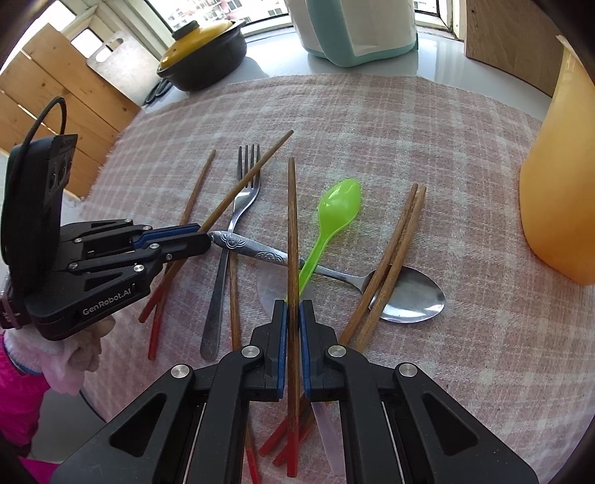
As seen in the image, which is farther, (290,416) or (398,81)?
(398,81)

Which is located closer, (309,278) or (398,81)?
(309,278)

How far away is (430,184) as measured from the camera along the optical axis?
139 mm

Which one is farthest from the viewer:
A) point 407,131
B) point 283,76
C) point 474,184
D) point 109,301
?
point 283,76

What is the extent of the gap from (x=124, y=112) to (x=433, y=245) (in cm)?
65.5

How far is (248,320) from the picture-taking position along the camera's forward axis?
153 millimetres

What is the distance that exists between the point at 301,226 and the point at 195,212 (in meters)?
0.107

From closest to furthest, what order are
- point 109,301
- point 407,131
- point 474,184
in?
point 109,301, point 474,184, point 407,131

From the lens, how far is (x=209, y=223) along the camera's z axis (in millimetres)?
177

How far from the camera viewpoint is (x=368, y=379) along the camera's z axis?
6.3 cm

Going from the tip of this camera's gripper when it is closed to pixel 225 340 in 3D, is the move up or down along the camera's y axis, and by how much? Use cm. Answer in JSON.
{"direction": "down", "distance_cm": 3.2}

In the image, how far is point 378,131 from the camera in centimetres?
16.4

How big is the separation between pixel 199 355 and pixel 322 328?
0.118 meters

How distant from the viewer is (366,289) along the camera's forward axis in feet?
0.426

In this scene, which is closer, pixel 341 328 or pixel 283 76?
pixel 341 328

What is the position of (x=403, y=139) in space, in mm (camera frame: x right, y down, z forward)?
(89, -87, 155)

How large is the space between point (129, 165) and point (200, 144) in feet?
0.594

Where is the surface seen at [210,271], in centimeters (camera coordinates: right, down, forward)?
(-6.7, 1.9, 17.6)

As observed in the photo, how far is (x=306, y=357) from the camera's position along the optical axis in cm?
7.9

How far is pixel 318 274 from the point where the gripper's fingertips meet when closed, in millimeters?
30

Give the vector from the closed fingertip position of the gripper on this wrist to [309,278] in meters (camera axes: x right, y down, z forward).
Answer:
(0.008, -0.018, 0.009)

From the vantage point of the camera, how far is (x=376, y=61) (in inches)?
7.78

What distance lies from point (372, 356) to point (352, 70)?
28.4 centimetres

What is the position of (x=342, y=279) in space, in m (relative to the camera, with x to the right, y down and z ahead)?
(0.031, 0.020, 0.141)

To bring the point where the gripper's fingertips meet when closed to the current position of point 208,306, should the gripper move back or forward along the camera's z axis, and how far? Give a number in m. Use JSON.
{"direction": "forward", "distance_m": 0.038}

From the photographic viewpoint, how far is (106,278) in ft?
0.319

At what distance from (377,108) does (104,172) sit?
1.696 ft
